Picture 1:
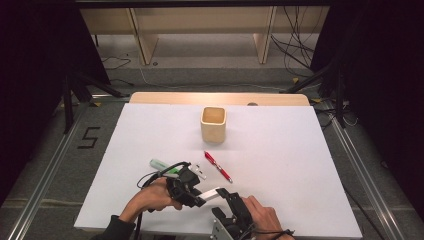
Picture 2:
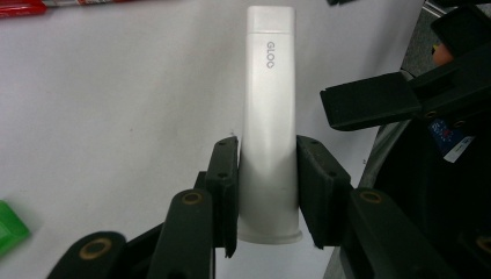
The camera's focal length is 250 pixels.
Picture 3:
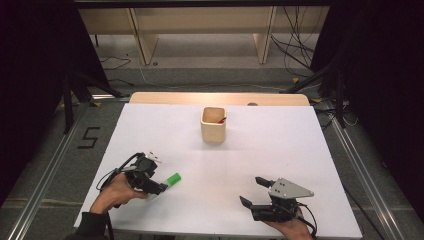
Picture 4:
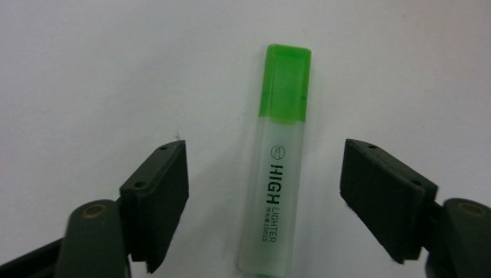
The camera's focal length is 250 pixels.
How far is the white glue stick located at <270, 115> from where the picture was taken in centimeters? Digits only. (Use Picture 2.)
8.1
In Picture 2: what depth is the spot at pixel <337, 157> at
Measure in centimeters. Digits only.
16.8
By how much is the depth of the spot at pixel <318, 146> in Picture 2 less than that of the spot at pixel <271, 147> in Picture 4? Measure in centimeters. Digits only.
4.7
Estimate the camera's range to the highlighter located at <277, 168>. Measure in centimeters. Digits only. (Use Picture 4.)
12.6
